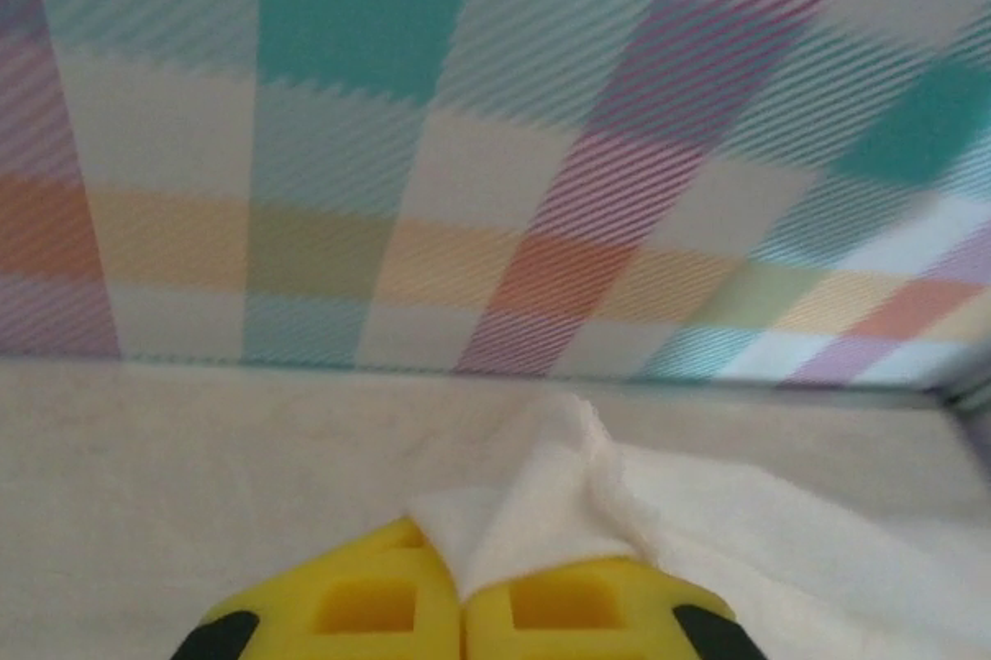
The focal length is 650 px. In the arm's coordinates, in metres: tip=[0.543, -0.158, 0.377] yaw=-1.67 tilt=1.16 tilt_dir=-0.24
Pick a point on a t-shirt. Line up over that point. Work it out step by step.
T-shirt: pixel (548, 509)
Spot straight below the gripper: below the picture
Gap right in the picture ≈ 0.007 m
Gap up in the picture ≈ 0.000 m
Picture right, in the arm's axes = (cos(yaw), sin(yaw)) = (cos(-1.67), sin(-1.67)) = (-0.099, -0.995)
Picture up, in the arm's axes = (-sin(yaw), cos(yaw)) = (0.995, -0.099)
Move = gap right × picture right + gap up × picture up = 0.007 × (-0.099, -0.995) + 0.000 × (0.995, -0.099) = (-0.001, -0.007) m
New position = tip + move = (0.543, -0.158) + (-0.001, -0.007) = (0.542, -0.165) m
Length of the move = √((-0.001)² + (-0.007)²) = 0.007 m
Already lined up (within 0.02 m)? 0.007 < 0.02, so yes
